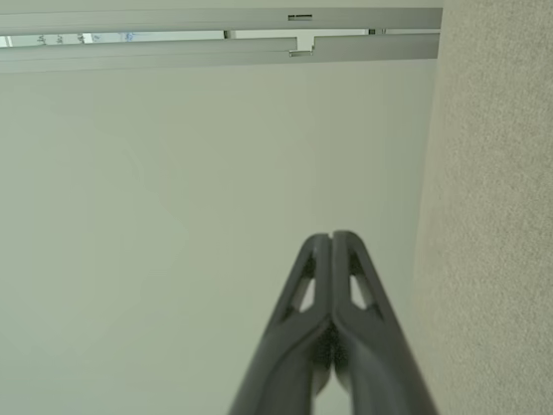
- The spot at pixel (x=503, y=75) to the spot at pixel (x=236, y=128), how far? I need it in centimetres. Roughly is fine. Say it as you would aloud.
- Fifty-six centimetres.
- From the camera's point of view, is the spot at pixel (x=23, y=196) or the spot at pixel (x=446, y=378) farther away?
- The spot at pixel (x=23, y=196).
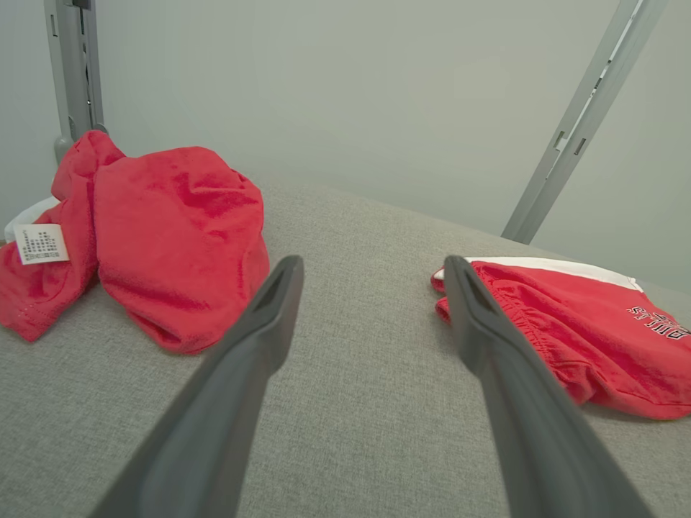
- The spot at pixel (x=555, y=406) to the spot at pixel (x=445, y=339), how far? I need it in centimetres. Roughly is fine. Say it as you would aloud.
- Twenty-three centimetres.
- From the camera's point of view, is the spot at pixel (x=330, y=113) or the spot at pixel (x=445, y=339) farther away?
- The spot at pixel (x=330, y=113).
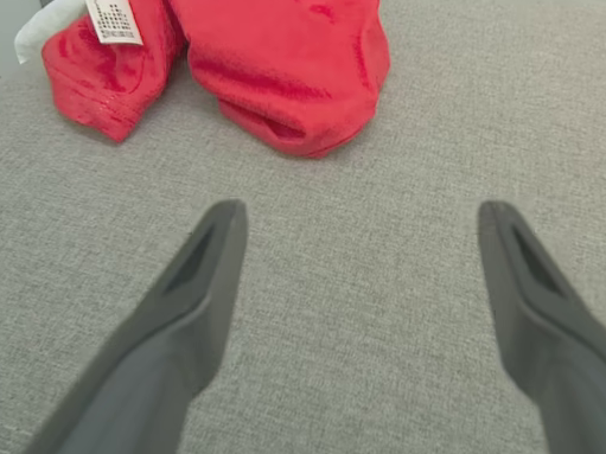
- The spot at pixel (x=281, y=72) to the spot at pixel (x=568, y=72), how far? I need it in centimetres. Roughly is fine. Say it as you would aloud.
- Nineteen centimetres.
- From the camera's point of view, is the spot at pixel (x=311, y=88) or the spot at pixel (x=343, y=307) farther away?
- The spot at pixel (x=311, y=88).
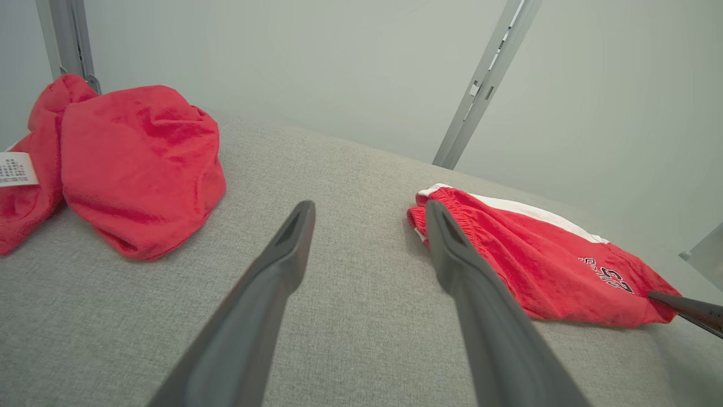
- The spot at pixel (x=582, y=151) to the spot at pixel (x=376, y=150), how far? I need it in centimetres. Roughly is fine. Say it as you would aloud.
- Seventy-two centimetres.
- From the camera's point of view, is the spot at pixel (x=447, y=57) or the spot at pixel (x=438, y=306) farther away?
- The spot at pixel (x=447, y=57).
